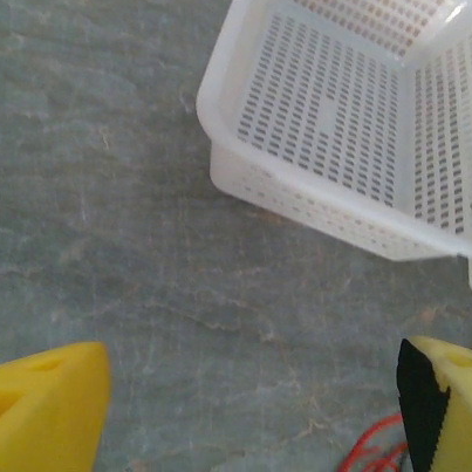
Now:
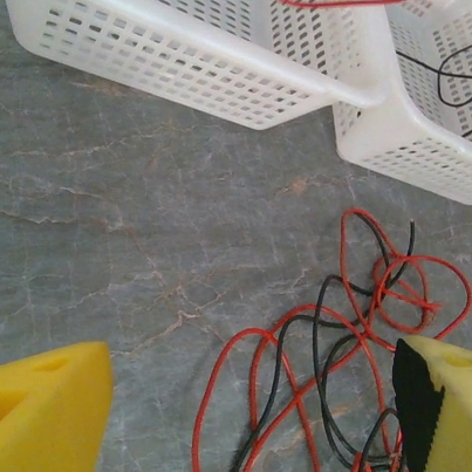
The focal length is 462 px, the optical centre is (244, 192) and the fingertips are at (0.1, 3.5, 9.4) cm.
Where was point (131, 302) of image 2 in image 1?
[273, 405]
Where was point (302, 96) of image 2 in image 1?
[430, 250]
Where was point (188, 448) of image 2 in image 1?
out of view
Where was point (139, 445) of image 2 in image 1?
out of view
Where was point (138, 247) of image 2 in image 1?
[283, 358]
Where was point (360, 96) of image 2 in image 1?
out of view
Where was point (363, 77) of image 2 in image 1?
out of view
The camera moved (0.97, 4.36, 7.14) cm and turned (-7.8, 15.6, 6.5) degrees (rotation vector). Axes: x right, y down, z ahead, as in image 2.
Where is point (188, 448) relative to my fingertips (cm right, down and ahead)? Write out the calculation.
Same point in image 1: out of view, so can't triangulate
Estimated depth ≈ 24.7 cm
Right of the camera = (x − centre x) × depth / focal length = (188 − 244) × 24.7 / 462 = -3.0 cm
Down from the camera = (y − centre y) × depth / focal length = (448 − 192) × 24.7 / 462 = 13.7 cm
From the fingertips = (right, down, depth) − fingertips = (-3.0, 13.7, 24.7) − (0.1, 3.5, 9.4) = (-3.1, 10.2, 15.3) cm
Between the fingers? no
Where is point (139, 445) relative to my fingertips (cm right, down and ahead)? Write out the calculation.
Same point in image 1: out of view, so can't triangulate
Estimated depth ≈ 23.5 cm
Right of the camera = (x − centre x) × depth / focal length = (139 − 244) × 23.5 / 462 = -5.3 cm
Down from the camera = (y − centre y) × depth / focal length = (445 − 192) × 23.5 / 462 = 12.9 cm
From the fingertips = (right, down, depth) − fingertips = (-5.3, 12.9, 23.5) − (0.1, 3.5, 9.4) = (-5.4, 9.4, 14.1) cm
Between the fingers? no
